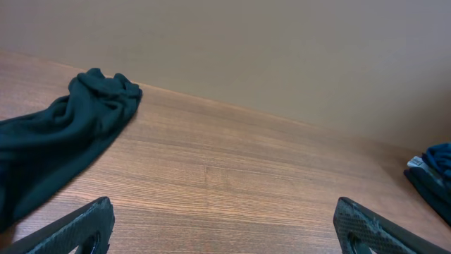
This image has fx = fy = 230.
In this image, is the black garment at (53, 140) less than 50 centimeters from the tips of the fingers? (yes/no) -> yes
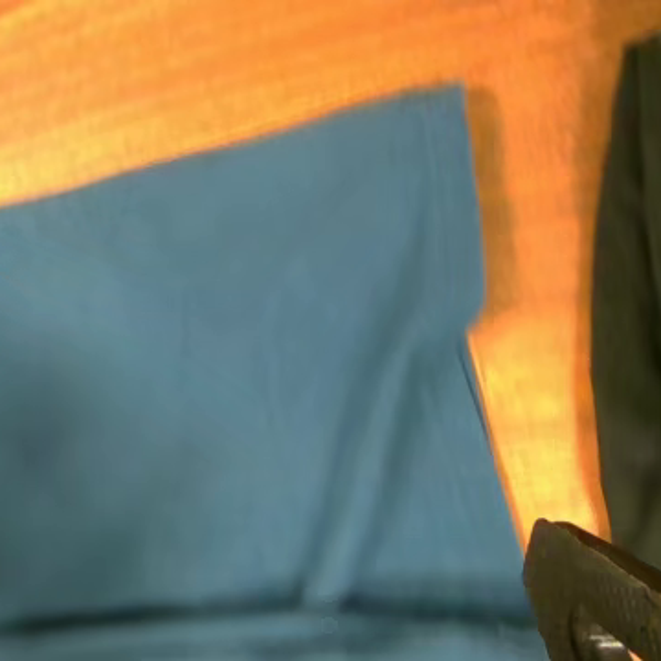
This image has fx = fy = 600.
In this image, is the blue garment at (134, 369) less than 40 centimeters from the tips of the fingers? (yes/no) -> yes
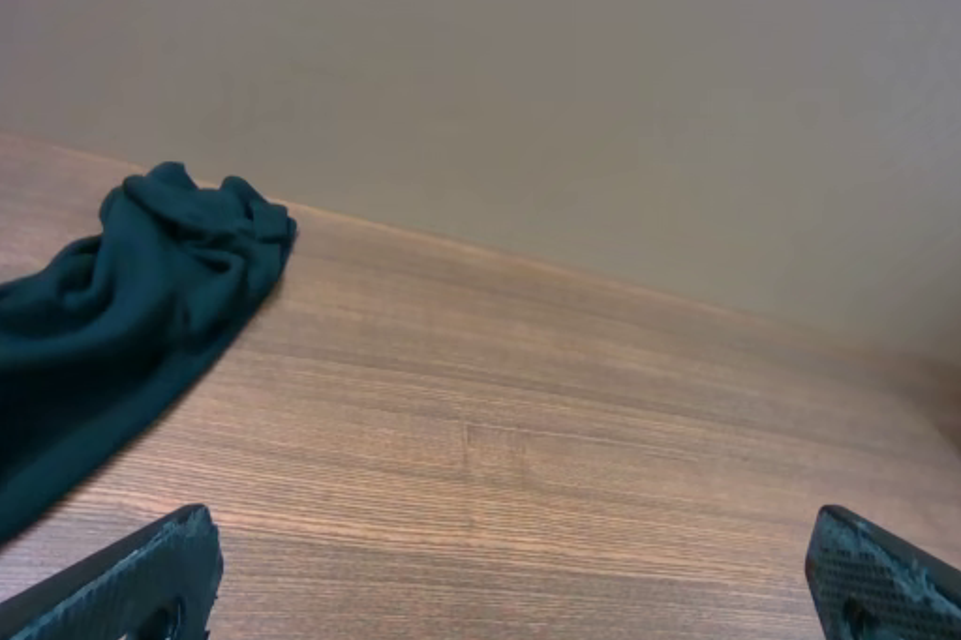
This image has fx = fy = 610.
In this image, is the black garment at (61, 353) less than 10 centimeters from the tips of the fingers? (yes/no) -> no
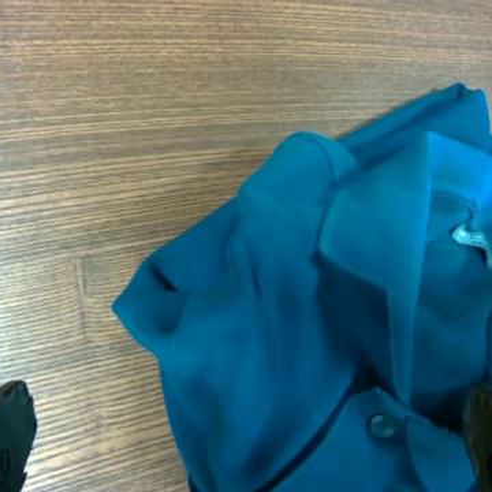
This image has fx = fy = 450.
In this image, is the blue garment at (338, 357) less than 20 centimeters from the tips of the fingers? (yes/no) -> yes
